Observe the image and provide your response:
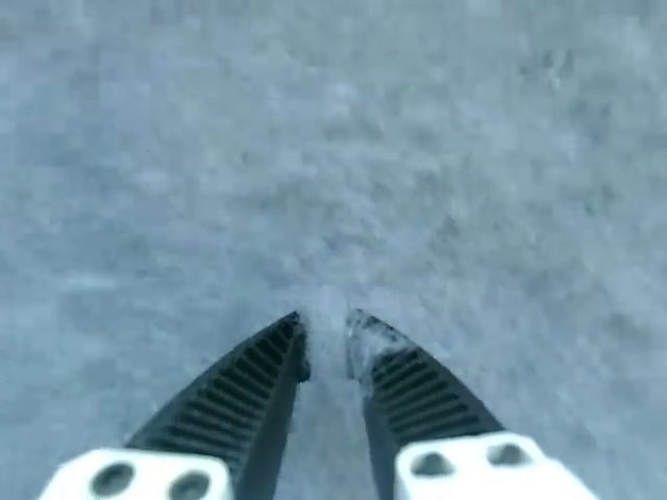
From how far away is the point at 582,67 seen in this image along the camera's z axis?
0.144m

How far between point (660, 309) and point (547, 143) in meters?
0.056

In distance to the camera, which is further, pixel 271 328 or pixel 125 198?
pixel 125 198

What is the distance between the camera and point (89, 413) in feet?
0.483

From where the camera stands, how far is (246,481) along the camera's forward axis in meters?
0.080

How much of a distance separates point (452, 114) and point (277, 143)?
0.185ft

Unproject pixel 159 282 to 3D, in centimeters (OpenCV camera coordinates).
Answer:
(-5.6, 1.1, 15.1)

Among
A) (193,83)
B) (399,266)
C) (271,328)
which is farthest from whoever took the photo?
(193,83)

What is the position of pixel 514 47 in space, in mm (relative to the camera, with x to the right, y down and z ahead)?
(57, -63, 148)

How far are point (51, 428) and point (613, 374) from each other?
0.548 ft

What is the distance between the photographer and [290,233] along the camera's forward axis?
14.8 cm

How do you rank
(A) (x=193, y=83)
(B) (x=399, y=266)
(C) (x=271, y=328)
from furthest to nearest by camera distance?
(A) (x=193, y=83), (B) (x=399, y=266), (C) (x=271, y=328)

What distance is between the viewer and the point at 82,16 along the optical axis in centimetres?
17.5

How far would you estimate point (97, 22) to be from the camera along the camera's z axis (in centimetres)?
17.4

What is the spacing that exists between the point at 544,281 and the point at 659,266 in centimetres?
3.1

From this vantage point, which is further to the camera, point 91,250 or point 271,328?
point 91,250

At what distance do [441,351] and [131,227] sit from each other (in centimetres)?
10.6

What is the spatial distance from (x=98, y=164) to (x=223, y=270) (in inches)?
2.34

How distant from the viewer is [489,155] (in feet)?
0.470

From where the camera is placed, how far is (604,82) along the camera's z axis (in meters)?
0.142

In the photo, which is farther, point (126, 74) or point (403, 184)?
point (126, 74)

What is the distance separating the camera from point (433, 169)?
14.5cm

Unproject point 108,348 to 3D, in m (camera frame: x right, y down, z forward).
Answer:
(-0.071, 0.032, 0.150)
